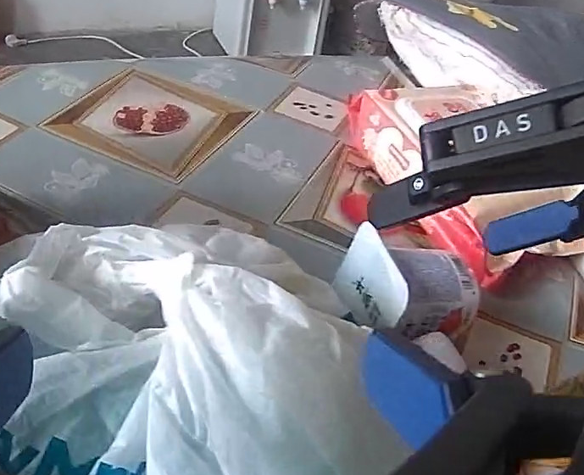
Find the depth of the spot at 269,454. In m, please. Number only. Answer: 0.178
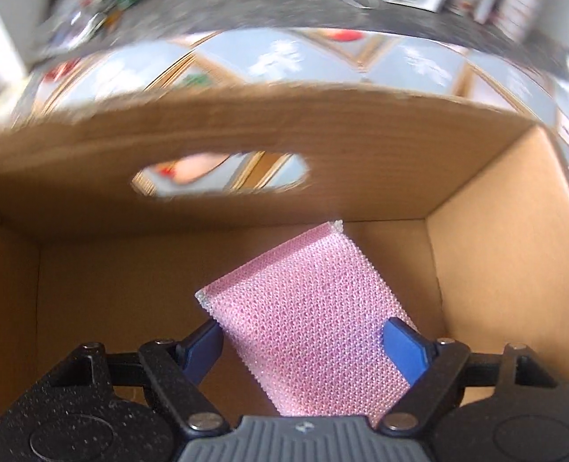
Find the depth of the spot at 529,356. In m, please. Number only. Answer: 0.073
